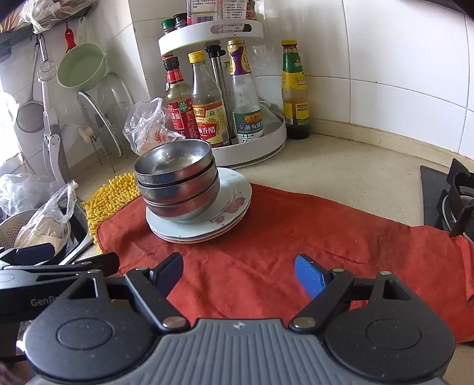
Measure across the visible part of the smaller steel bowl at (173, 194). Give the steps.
Real span ≈ 10.2 cm
Edge pixels: (143, 196), (216, 175)
Apparent span = √((216 - 143)² + (196 - 175)²) = 76 px
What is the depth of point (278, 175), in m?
0.430
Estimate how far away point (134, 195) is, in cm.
43.3
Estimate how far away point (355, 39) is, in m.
0.357
